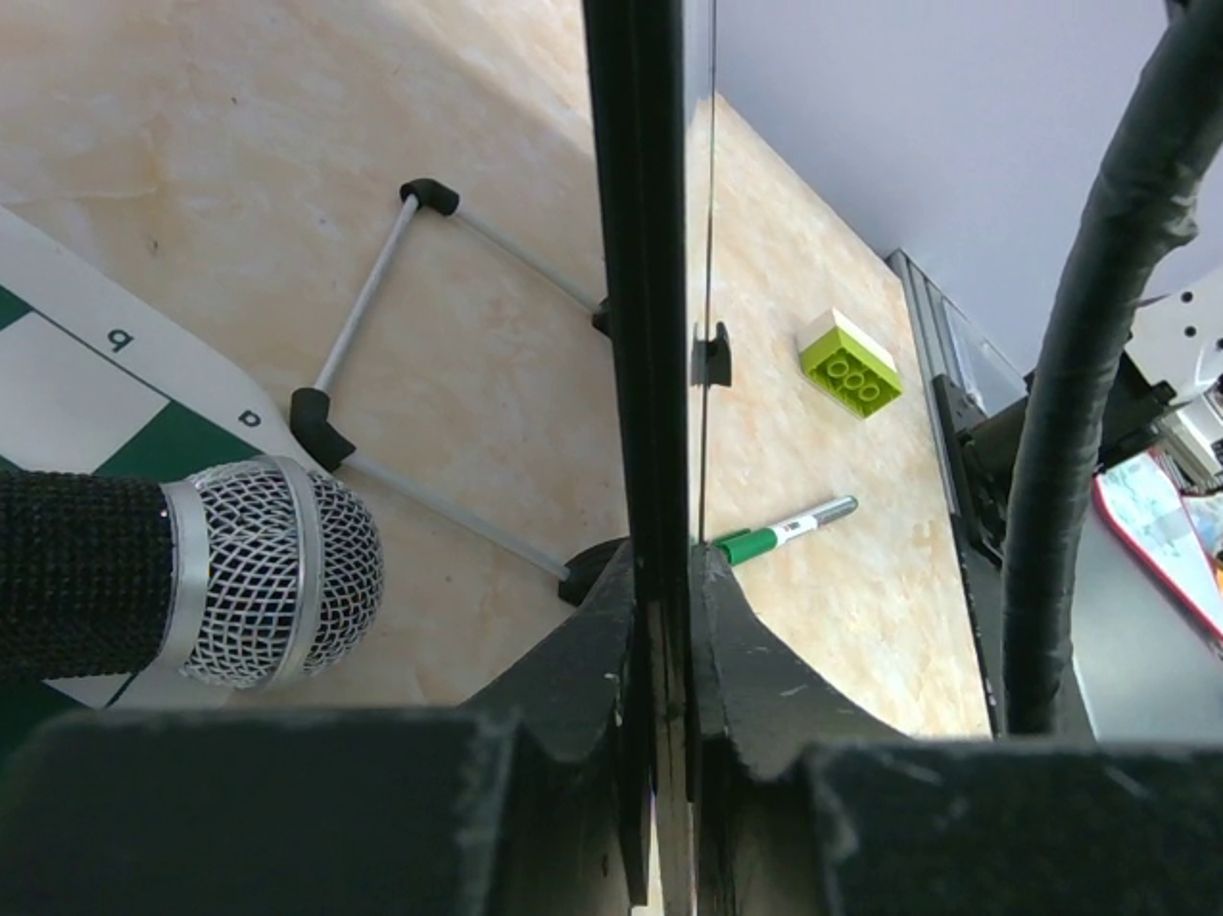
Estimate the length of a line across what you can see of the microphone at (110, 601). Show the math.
Physical span ≈ 3.7 cm
Opposite edges: (109, 478), (111, 672)
Span in the image = √((111 - 109)² + (672 - 478)²) = 194 px
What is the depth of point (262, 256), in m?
0.267
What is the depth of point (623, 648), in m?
0.098
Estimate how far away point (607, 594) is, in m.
0.118
